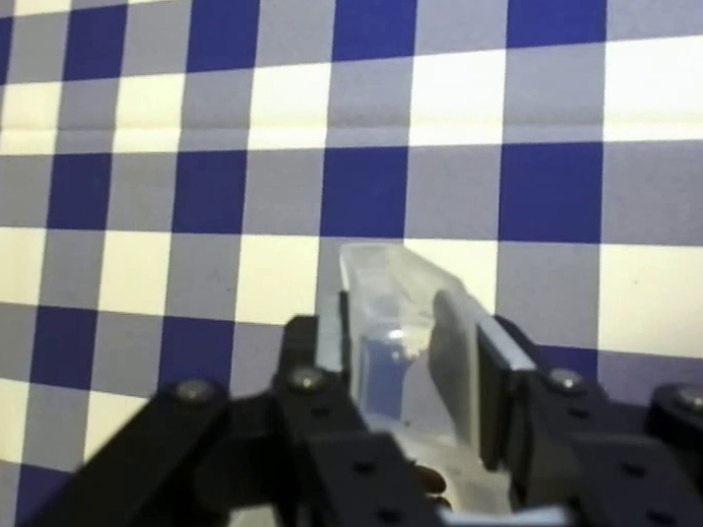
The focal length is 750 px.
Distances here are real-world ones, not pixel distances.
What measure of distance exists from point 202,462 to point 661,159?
0.271 meters

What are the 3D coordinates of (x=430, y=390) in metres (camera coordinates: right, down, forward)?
(0.016, 0.027, 0.162)

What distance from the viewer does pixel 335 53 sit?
0.371 meters

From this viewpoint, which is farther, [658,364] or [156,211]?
[156,211]

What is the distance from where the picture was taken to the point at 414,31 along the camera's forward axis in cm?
36.0

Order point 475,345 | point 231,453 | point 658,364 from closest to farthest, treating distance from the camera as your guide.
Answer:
1. point 231,453
2. point 475,345
3. point 658,364

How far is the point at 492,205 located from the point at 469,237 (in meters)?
0.017

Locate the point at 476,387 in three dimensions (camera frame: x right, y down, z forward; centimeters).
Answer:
(2.4, 2.5, 15.3)

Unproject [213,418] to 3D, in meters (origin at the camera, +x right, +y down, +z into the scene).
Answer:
(-0.021, 0.024, 0.113)

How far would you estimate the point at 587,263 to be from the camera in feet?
1.072

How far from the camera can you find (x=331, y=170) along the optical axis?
364 mm

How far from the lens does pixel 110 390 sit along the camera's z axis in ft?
1.260

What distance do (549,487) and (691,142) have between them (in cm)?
24.8

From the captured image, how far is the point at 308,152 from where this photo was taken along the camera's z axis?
369 millimetres

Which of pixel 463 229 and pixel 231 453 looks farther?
pixel 463 229

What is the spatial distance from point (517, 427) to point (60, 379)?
1.055 feet

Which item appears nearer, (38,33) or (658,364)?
(658,364)

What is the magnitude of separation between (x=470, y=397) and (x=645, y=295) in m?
0.188

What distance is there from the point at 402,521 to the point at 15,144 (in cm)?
40.5

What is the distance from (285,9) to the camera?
0.382m

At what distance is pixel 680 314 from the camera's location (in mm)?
315

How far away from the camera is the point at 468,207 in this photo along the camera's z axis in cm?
34.3

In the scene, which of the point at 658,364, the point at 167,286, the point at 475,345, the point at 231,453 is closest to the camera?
the point at 231,453
